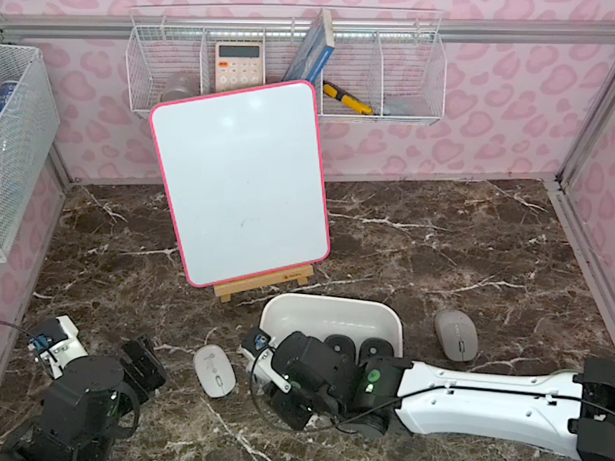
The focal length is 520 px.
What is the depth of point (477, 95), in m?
1.108
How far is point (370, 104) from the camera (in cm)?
101.7
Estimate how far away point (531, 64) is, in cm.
105.0
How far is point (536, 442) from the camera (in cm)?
49.1
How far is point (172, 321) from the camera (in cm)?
100.3
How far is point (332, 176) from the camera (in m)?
1.269
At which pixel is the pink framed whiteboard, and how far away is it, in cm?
(238, 207), 95.3 cm
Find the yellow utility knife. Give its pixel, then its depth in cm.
(350, 101), 99.4 cm
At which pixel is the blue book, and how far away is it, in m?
(313, 53), 0.892 m
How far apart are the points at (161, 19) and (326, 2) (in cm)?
30.1
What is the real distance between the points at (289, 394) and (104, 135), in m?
0.752
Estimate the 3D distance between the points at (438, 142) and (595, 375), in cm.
80.3
